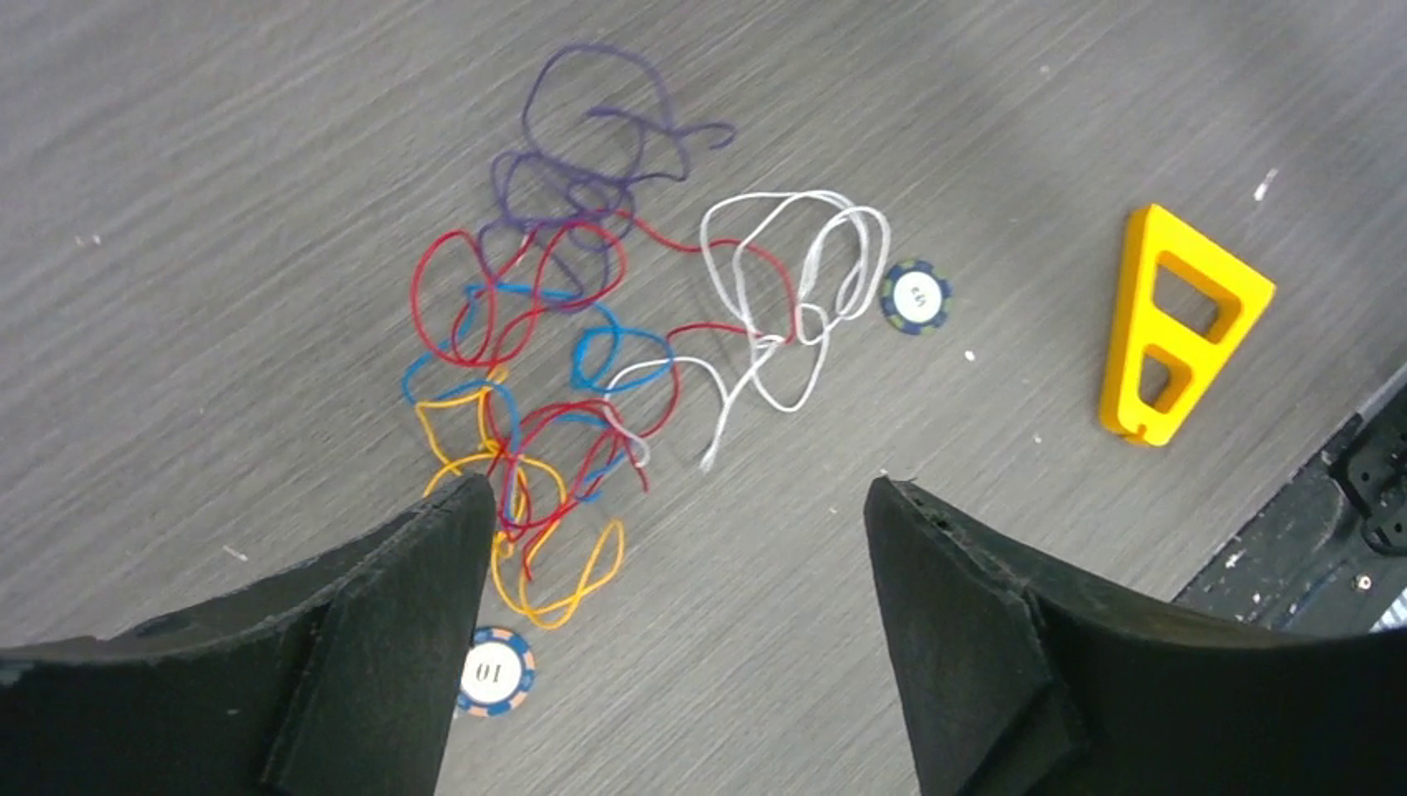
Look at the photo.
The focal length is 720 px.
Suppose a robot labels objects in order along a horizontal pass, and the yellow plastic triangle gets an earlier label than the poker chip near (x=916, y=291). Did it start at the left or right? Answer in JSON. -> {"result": "right"}
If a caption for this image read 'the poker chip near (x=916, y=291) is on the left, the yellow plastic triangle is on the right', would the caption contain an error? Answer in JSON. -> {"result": "no"}
